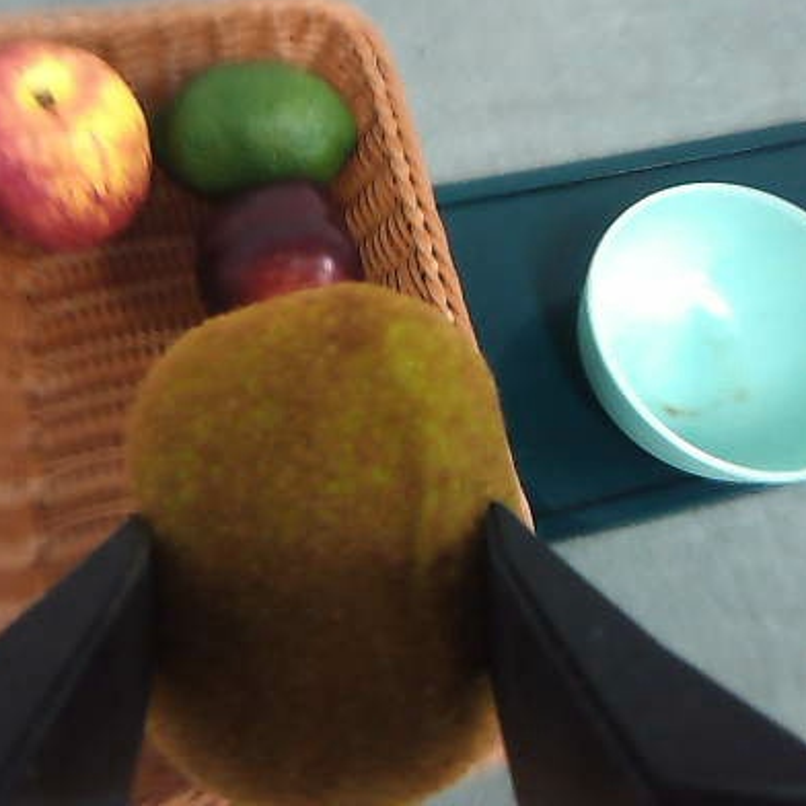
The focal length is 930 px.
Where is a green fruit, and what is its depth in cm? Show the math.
Pixel: (249, 122)
Edge pixels: (165, 135), (349, 115)
Span in pixels = √((349 - 165)² + (135 - 115)²) = 185 px
True span ≈ 7.4 cm
Depth = focal length × true span / span in pixels = 930 × 7.4 / 185 = 37.2 cm
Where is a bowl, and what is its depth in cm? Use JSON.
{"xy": [739, 332], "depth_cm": 41.2}
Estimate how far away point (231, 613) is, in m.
0.106
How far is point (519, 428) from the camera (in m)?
0.392
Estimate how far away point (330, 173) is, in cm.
37.6
